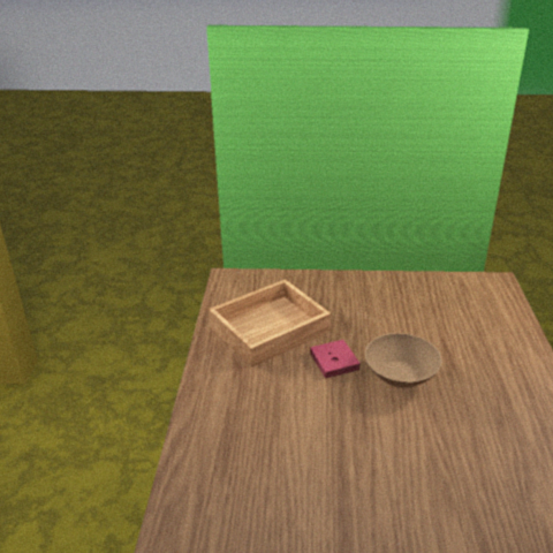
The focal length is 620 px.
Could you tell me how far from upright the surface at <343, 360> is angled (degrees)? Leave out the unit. 89
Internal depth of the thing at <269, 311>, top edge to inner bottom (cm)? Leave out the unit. 3.3
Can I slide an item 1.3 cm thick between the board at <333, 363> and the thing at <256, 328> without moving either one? Yes
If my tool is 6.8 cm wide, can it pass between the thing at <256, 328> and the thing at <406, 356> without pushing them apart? Yes
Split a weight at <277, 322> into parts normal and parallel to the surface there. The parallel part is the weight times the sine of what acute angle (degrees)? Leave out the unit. 0
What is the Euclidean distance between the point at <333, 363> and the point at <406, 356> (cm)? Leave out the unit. 12.0
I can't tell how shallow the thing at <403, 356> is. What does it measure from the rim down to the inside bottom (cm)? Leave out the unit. 3.6
